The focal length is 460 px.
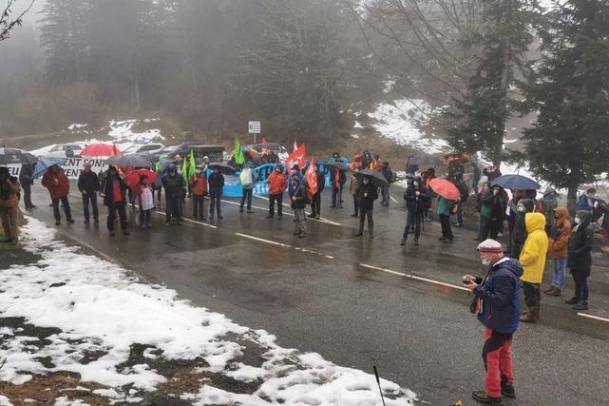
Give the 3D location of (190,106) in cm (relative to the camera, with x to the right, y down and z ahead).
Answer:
(-1303, -1108, 5222)

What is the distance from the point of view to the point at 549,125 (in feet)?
52.2

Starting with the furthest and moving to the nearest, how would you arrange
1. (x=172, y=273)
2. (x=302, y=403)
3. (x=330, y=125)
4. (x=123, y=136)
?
(x=123, y=136) → (x=330, y=125) → (x=172, y=273) → (x=302, y=403)

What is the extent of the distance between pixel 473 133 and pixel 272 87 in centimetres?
2814

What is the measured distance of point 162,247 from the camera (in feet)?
38.2

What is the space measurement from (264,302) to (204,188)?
27.6ft

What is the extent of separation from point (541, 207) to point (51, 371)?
1122 cm

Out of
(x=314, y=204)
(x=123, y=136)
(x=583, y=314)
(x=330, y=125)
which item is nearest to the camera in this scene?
(x=583, y=314)

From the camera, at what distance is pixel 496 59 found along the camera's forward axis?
20344 mm

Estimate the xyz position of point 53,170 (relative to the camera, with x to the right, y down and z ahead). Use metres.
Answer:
(-7.53, -0.97, 13.70)

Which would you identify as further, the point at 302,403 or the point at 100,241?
the point at 100,241

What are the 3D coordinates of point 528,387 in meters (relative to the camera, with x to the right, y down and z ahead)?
(2.58, 2.12, 5.26)

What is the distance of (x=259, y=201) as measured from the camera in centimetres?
1959

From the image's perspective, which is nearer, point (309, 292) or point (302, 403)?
point (302, 403)

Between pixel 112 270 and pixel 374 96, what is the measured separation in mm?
42879

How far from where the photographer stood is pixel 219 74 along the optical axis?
49.7 m

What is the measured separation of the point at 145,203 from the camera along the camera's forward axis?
1365 centimetres

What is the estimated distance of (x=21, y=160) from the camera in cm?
1270

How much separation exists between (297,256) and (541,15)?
15.5m

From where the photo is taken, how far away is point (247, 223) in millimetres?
14930

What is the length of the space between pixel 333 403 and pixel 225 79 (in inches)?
1877

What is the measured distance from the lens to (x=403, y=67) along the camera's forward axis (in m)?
39.7

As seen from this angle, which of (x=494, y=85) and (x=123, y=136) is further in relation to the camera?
(x=123, y=136)
